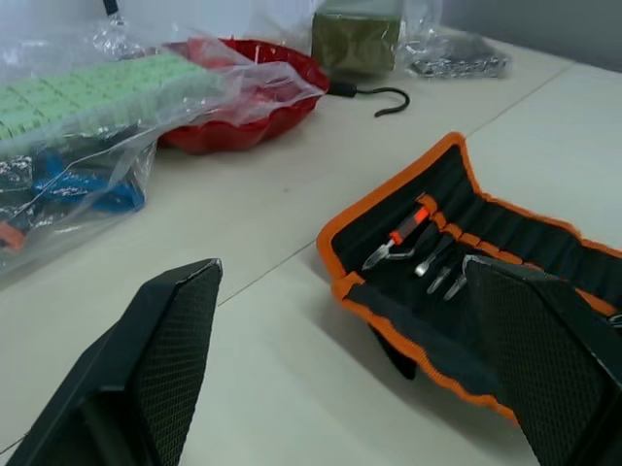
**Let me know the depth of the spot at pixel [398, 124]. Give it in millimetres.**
408

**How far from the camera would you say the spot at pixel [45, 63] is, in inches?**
13.7

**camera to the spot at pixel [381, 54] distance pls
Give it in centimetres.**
46.0

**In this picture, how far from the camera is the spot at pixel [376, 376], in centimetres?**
20.2

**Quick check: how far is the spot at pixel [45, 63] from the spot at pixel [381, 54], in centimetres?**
35.3

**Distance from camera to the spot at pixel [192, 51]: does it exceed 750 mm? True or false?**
false

